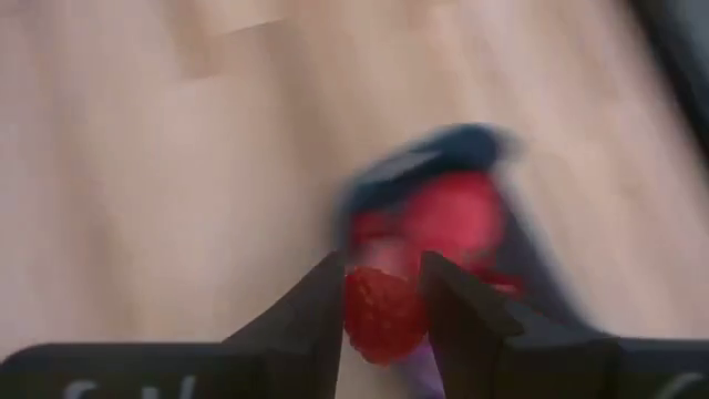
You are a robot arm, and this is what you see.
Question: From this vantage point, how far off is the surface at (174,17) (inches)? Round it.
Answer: 9

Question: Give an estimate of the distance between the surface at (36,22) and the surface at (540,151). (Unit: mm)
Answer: 327

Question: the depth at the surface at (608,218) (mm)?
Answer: 243

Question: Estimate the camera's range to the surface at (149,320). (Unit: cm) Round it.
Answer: 19

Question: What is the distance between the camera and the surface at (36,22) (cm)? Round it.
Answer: 21

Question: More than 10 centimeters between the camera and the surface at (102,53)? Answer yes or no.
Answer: yes

